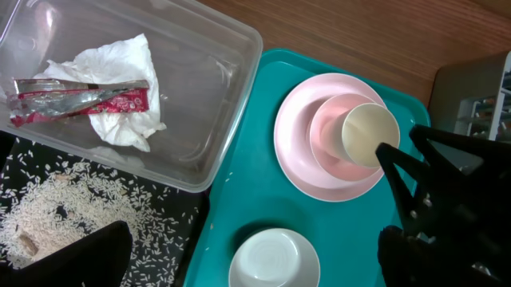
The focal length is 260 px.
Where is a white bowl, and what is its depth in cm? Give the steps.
Pixel: (275, 260)
Opposite edges: (234, 257), (318, 257)
Size in pixels = 318 − 234 = 84 px
Actual size ≈ 11.6 cm
Depth = focal length × actual size ÷ size in pixels = 260 × 11.6 ÷ 84 = 35.9 cm
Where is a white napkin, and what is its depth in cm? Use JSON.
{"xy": [117, 63], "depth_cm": 31.9}
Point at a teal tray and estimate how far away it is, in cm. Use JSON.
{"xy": [258, 202], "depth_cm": 37.5}
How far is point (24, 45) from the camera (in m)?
0.323
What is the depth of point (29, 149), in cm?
32.6
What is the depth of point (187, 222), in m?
0.358
